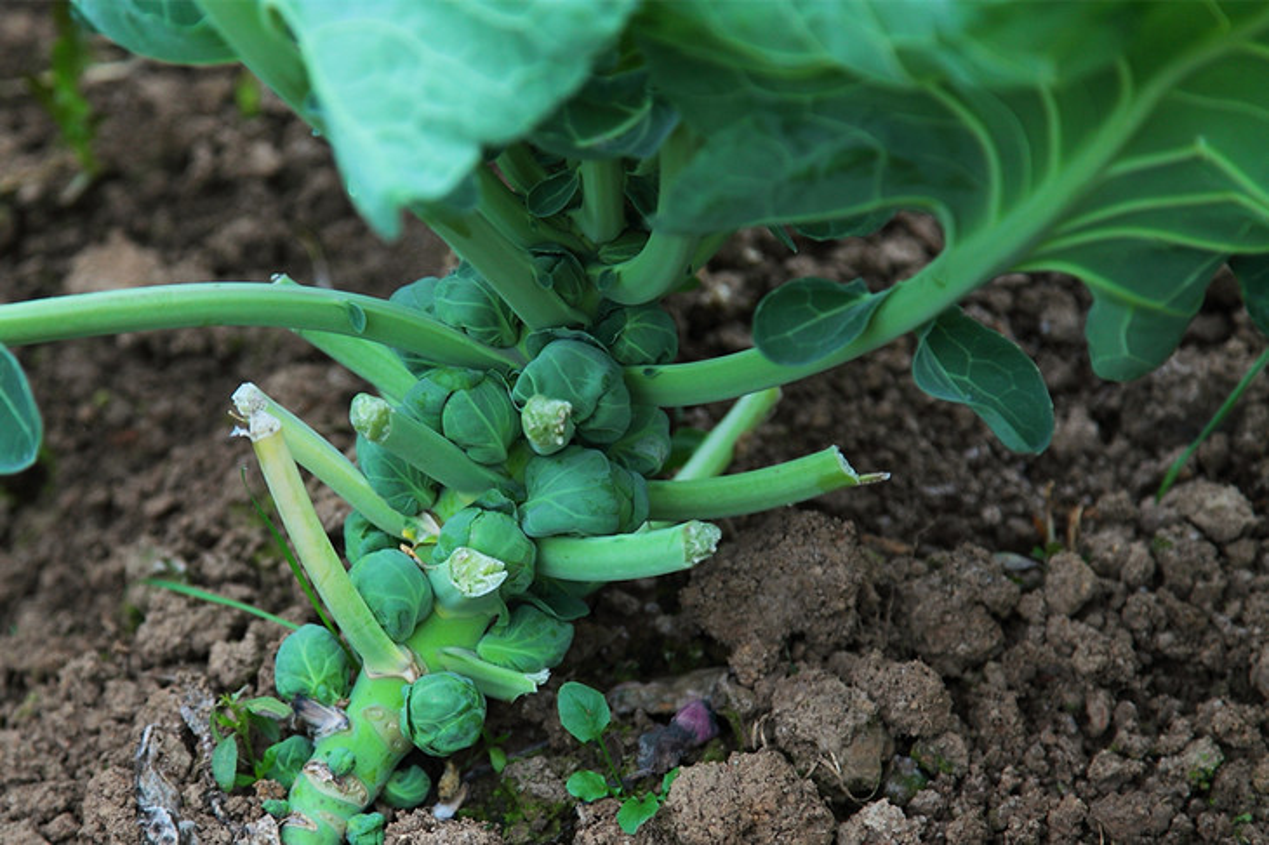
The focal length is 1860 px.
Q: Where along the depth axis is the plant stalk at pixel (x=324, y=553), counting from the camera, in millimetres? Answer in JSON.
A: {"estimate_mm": 491}
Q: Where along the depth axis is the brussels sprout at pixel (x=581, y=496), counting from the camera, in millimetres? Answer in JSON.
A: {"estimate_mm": 490}
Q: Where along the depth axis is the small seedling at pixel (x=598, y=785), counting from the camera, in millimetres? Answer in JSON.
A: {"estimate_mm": 509}
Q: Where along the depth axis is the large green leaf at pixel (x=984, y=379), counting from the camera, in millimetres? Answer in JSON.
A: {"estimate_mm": 487}
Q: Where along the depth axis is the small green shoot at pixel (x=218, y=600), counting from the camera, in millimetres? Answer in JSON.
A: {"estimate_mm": 569}
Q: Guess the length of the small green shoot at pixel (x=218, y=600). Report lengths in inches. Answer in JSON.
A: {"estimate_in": 2.0}
